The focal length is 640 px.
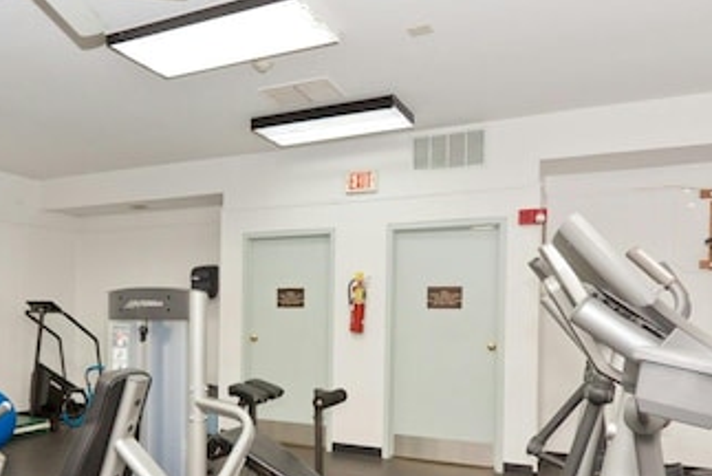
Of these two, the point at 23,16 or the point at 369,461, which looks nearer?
the point at 23,16

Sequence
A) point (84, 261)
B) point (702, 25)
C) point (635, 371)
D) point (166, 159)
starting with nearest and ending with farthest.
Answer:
point (635, 371), point (702, 25), point (166, 159), point (84, 261)

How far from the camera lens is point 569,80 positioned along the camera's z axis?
15.9 feet

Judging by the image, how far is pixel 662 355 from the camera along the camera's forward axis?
1.38 metres

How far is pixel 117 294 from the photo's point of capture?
2.81 metres

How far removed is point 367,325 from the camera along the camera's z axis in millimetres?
5961

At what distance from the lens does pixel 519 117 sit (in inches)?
224

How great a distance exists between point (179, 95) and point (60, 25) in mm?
1340

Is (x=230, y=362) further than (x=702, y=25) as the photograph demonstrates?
Yes

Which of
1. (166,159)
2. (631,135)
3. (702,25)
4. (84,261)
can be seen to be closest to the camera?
(702,25)

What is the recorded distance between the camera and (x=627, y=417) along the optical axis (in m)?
2.25

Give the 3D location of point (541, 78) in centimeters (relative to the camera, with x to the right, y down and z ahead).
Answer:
(117, -103, 478)

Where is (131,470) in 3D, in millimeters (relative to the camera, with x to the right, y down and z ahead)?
(-816, 850, 2170)

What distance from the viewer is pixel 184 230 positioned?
24.3 feet

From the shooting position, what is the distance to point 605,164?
19.1 ft

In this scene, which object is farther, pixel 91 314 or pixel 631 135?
pixel 91 314

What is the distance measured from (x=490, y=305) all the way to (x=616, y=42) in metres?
2.29

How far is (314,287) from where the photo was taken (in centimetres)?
629

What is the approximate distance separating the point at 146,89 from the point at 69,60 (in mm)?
688

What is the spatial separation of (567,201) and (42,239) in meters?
5.66

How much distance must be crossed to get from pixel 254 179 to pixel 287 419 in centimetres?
243

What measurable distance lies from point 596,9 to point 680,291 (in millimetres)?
1772

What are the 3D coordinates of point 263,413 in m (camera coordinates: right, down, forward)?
(-0.95, 1.79, 6.37)
